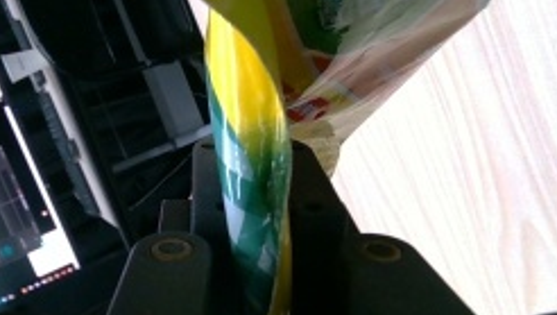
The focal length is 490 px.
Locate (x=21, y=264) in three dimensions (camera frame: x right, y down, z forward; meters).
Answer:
(-0.916, 0.379, 1.637)

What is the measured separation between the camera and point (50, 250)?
1675 mm

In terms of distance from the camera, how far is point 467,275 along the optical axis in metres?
0.38

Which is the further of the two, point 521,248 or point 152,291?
point 521,248

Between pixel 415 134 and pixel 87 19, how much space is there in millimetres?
1071

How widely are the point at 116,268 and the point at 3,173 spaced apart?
54.0 cm

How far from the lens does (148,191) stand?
6.111 feet

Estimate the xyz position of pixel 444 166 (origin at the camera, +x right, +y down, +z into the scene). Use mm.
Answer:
(112, 7, 352)

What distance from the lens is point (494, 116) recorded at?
303 millimetres

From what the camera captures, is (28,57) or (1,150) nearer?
(28,57)

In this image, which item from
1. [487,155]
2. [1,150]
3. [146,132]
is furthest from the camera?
[146,132]

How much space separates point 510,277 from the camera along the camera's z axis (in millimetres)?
342

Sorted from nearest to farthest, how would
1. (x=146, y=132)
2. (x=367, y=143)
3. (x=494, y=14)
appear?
(x=494, y=14) → (x=367, y=143) → (x=146, y=132)

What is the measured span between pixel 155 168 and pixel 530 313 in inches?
66.88

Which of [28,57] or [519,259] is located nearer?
[519,259]

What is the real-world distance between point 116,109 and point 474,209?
5.758 ft

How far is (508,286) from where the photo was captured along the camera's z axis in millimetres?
347

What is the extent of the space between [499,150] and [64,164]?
1.68m

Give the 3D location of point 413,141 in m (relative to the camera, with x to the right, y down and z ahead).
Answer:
(0.095, -0.011, 0.369)

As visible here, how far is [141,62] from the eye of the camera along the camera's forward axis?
125.6cm

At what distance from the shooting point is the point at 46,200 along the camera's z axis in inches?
65.24

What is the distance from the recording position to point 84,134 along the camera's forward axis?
1.32 m

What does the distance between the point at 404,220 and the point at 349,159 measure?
70mm
